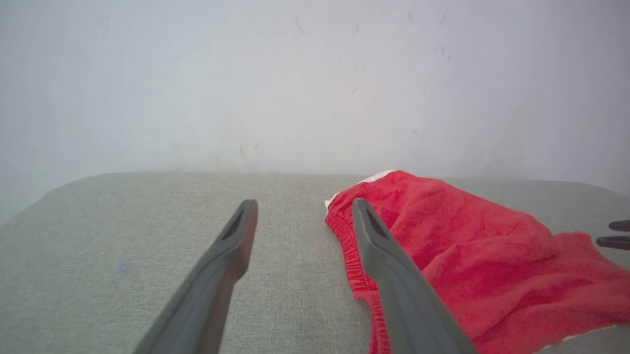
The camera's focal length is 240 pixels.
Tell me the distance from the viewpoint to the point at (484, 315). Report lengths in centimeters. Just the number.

18.6

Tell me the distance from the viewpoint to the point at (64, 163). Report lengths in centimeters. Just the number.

54.8

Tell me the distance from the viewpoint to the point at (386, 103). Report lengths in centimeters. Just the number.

50.7

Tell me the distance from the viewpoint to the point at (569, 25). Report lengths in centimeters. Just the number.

43.3

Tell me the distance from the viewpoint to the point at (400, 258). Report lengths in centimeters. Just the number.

7.5

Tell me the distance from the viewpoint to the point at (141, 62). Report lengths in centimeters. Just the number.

44.3

